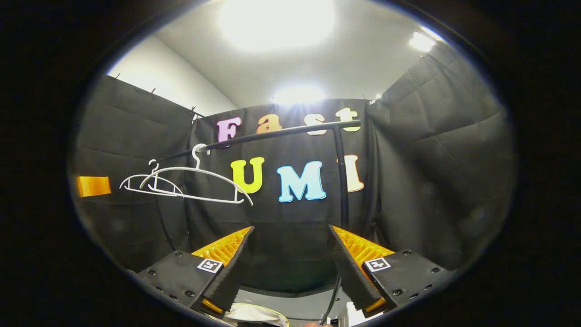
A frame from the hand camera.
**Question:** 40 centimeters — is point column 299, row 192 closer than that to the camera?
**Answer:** no

